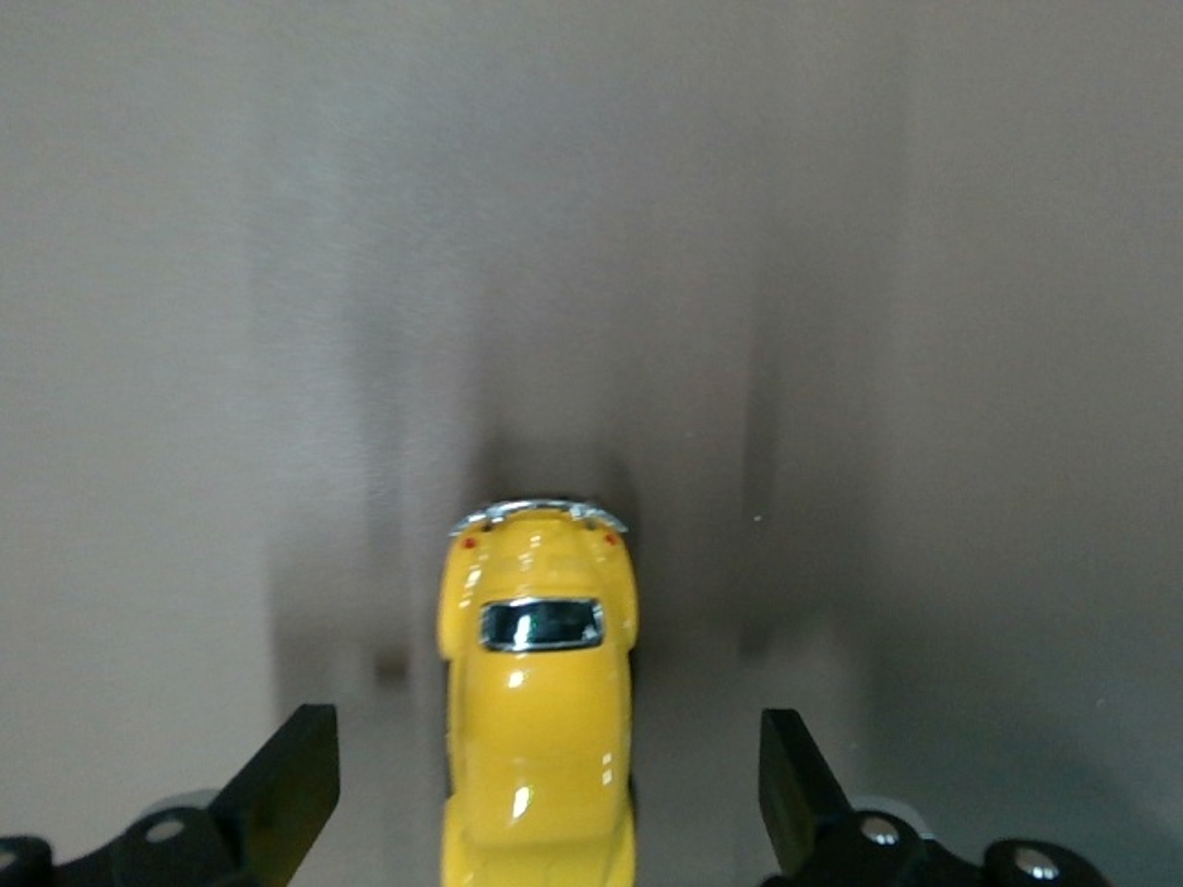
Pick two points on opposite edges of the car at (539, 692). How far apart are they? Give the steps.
Actual size ≈ 3.6 cm
Edges: (448, 692), (631, 692)
Size in pixels = 631 - 448 = 183 px
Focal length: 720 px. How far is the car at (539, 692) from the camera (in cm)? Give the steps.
Distance = focal length × actual size / size in pixels = 720 × 3.6 / 183 = 14.2 cm
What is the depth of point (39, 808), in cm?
16.0
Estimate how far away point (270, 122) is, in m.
0.147
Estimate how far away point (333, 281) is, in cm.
15.2
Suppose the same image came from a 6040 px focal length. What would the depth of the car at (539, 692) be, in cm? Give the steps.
Distance = focal length × actual size / size in pixels = 6040 × 3.6 / 183 = 118.8 cm
